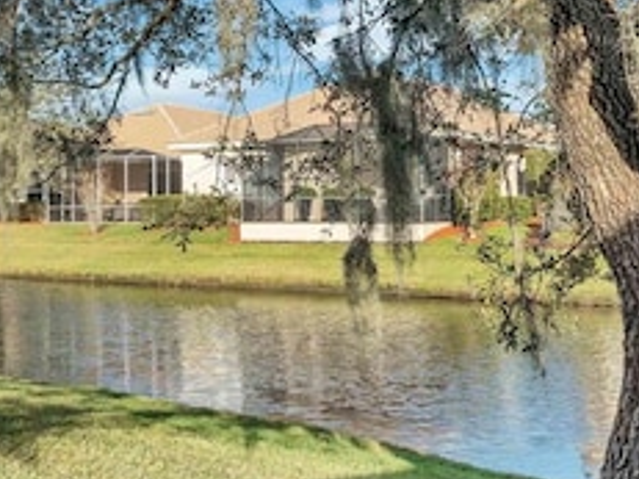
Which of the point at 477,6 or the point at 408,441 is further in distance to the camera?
the point at 408,441

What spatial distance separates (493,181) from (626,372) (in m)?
3.57

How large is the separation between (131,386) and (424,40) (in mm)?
9158

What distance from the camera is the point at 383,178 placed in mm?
5540

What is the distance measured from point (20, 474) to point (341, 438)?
4.91 m

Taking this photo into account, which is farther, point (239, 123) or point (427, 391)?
point (427, 391)

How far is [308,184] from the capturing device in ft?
24.1

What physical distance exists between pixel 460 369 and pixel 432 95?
32.7ft

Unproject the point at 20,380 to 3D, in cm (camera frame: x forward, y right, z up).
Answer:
(1266, -333, -158)

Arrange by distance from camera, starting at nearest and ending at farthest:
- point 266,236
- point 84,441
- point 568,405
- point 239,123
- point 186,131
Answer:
point 84,441 < point 239,123 < point 568,405 < point 266,236 < point 186,131

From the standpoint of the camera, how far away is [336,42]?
5634mm

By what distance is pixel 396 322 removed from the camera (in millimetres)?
20251

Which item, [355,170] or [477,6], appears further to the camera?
[355,170]

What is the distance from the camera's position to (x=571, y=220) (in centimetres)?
684

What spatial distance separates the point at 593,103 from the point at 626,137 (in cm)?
17

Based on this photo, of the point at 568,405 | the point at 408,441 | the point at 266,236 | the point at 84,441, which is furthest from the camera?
the point at 266,236

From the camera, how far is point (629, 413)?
15.0 feet

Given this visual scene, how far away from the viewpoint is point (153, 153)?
37488mm

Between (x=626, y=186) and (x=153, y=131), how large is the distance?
120ft

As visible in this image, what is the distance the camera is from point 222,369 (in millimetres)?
15280

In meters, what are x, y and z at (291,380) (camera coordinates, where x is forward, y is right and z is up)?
(14.55, -0.37, -1.75)

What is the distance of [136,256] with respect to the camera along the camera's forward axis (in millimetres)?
30065

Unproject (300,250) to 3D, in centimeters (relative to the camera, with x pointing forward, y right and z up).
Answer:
(2959, -53, -27)
